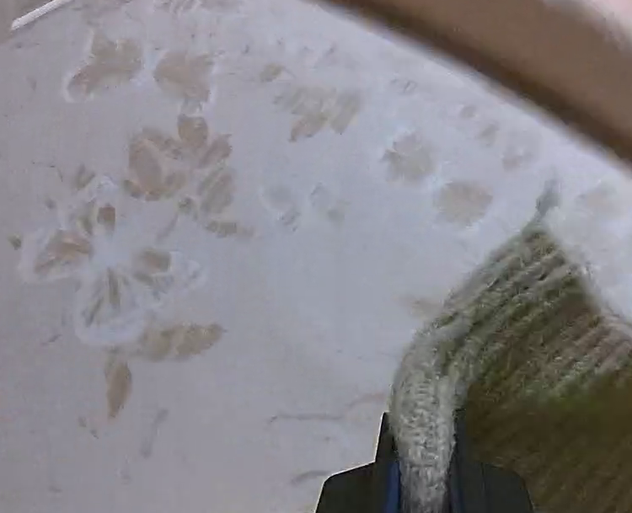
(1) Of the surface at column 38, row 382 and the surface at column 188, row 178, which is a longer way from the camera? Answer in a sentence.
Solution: My answer is the surface at column 188, row 178.
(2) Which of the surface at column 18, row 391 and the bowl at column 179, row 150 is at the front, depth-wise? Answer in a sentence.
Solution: No bowl in view, so I can't say.
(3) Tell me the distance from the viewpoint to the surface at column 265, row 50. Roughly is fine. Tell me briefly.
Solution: 50 centimeters or so.
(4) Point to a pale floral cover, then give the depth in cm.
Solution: column 89, row 207, 30 centimeters
